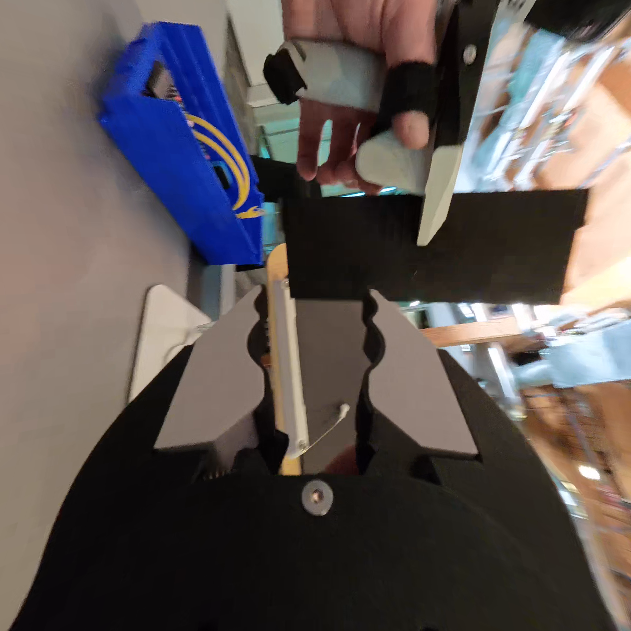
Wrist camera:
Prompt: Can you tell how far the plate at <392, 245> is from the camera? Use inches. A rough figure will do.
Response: approx. 7 in

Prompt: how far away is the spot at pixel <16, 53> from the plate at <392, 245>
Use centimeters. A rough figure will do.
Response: approx. 35 cm

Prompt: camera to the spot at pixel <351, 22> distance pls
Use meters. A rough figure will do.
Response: approx. 0.14 m

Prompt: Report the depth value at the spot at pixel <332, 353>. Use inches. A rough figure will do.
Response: approx. 15 in

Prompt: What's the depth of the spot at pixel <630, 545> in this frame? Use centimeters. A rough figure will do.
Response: approx. 258 cm

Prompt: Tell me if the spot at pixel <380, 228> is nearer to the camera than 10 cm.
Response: no

